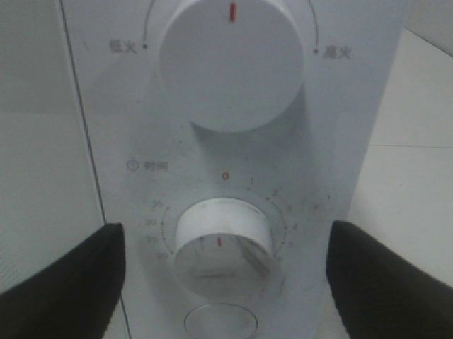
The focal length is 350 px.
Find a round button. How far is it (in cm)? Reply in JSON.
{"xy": [213, 320], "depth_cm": 17.2}
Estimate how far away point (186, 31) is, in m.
0.082
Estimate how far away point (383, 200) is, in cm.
33.0
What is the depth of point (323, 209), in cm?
13.3
